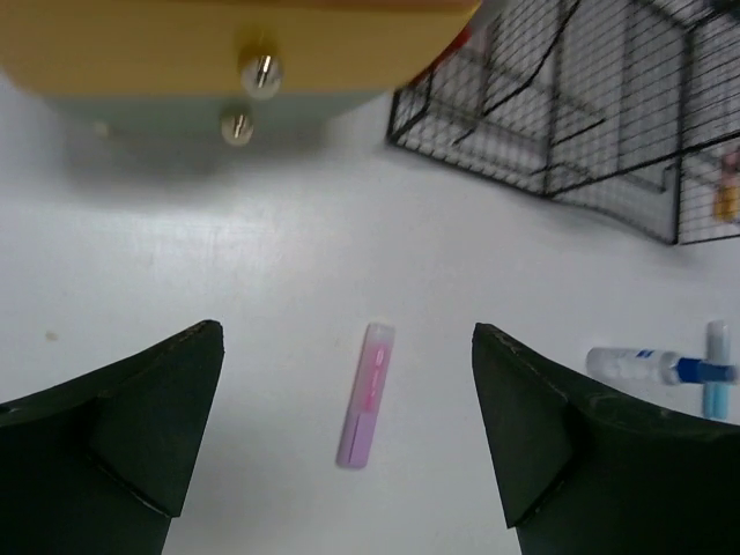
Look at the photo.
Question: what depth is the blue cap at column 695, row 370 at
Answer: 15.3 in.

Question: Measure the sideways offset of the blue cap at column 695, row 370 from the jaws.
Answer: 11.6 in to the right.

